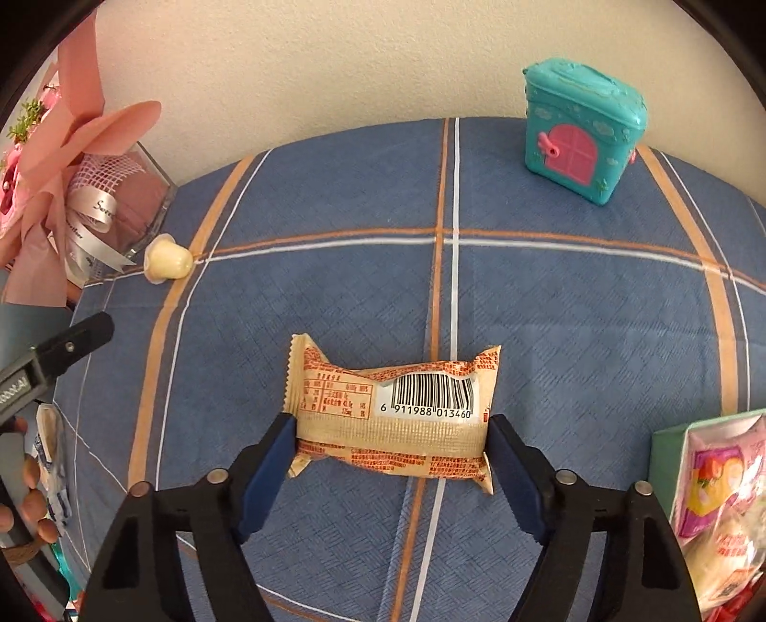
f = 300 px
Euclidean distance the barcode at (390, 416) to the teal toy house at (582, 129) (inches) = 7
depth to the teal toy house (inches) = 4
